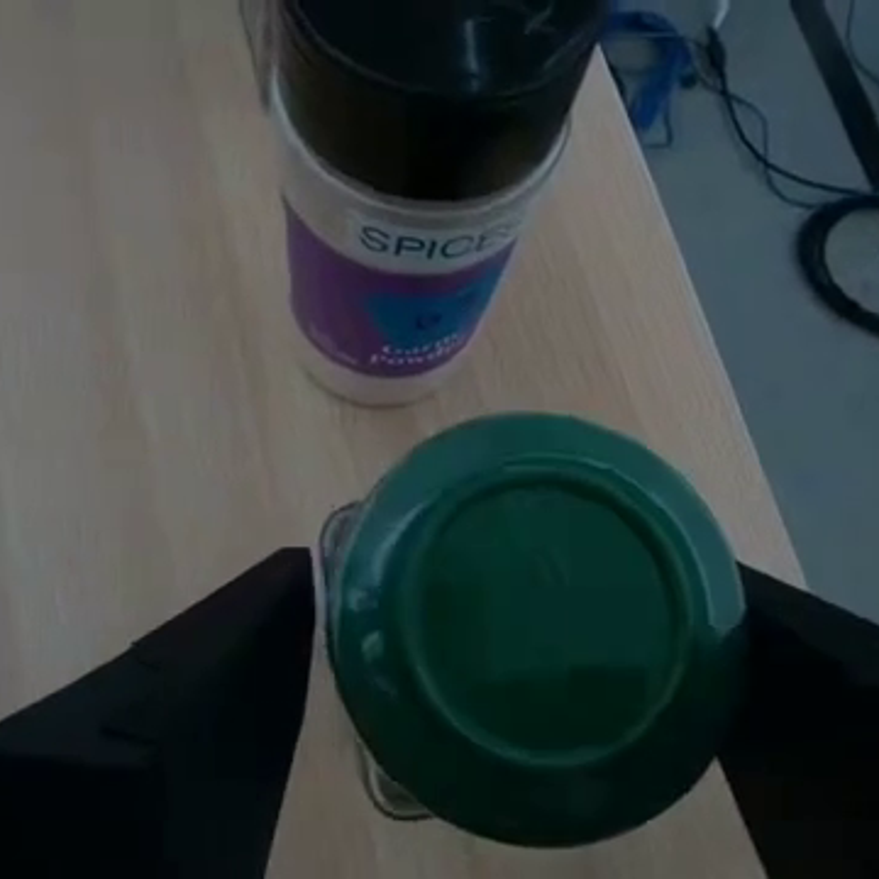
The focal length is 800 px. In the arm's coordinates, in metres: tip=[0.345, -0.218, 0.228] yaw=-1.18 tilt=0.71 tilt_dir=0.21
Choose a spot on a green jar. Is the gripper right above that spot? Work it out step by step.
Green jar: at (535, 621)
Going straight down, the gripper lands at: (496, 580)
Error right in the image ~ -0.004 m
Error up in the image ~ -0.009 m
Image right, in the arm's axes = (cos(yaw), sin(yaw)) = (cos(-1.18), sin(-1.18)) = (0.381, -0.925)
Image up, in the arm's axes = (-sin(yaw), cos(yaw)) = (0.925, 0.381)
Move = error right * image right + error up * image up = -0.004 * (0.381, -0.925) + (-0.009) * (0.925, 0.381) = (-0.010, 0.000) m
Target = tip + move = (0.345, -0.218) + (-0.010, 0.000) = (0.335, -0.218) m
Distance to move = sqrt((-0.010)**2 + 0.000**2) = 0.010 m
Lined up (within 0.02 m)? 0.010 < 0.02, so yes
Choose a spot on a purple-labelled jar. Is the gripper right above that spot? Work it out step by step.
Purple-labelled jar: at (426, 233)
Going straight down, the gripper lands at: (496, 580)
Error right in the image ~ -0.010 m
Error up in the image ~ 0.054 m
Image right, in the arm's axes = (cos(yaw), sin(yaw)) = (cos(-1.18), sin(-1.18)) = (0.381, -0.925)
Image up, in the arm's axes = (-sin(yaw), cos(yaw)) = (0.925, 0.381)
Move = error right * image right + error up * image up = -0.010 * (0.381, -0.925) + 0.054 * (0.925, 0.381) = (0.046, 0.030) m
Target = tip + move = (0.345, -0.218) + (0.046, 0.030) = (0.391, -0.188) m
Distance to move = sqrt(0.046**2 + 0.030**2) = 0.055 m
Lined up (within 0.02 m)? 0.055 >= 0.02, so no
